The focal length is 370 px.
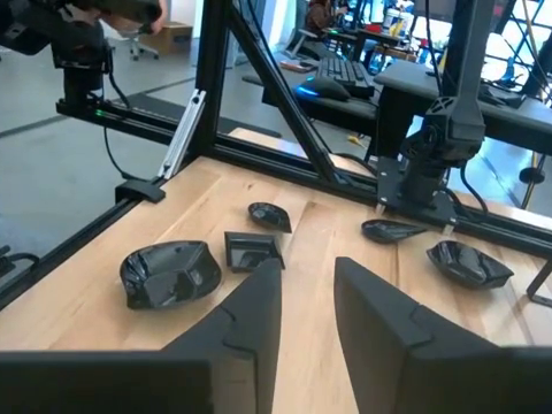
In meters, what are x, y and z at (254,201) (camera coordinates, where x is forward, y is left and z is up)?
(0.534, 0.030, 0.007)

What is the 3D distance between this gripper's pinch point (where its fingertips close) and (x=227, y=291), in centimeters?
27.3

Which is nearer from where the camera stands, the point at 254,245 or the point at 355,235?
the point at 254,245

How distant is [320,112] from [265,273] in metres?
0.865

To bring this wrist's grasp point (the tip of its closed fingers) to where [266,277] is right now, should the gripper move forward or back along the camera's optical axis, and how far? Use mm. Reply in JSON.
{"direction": "back", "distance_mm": 20}

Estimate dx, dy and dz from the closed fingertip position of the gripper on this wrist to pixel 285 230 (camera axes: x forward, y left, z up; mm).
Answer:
(360, -2, -10)

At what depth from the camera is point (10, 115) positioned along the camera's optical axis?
2551 millimetres

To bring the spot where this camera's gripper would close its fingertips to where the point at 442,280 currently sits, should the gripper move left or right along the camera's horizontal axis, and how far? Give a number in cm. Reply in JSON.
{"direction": "right", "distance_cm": 19.6}

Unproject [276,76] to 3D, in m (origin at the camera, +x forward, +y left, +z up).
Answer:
(0.570, -0.001, 0.198)

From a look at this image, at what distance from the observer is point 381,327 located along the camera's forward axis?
7.1 centimetres

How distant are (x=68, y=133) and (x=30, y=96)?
810mm

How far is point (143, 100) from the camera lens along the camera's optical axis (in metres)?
3.235

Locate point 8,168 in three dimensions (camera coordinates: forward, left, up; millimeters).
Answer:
(1982, 1431, 206)

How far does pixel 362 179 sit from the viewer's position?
62.7 cm

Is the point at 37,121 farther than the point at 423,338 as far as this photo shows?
Yes

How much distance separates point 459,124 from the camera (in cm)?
50.2

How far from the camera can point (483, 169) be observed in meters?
3.417

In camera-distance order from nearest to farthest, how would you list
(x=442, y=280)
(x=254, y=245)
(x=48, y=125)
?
(x=254, y=245) < (x=442, y=280) < (x=48, y=125)

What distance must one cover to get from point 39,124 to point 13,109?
316 mm

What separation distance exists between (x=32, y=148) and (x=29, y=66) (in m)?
1.932

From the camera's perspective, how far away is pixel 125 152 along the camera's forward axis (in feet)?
7.468

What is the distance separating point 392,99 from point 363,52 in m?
3.357

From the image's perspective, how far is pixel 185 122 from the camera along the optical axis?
22.24 inches

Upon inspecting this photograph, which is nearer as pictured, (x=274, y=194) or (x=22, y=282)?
(x=22, y=282)

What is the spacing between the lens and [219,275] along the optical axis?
1.171 ft

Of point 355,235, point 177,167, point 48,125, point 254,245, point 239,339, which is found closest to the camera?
point 239,339

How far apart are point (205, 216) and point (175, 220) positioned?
3.8 centimetres
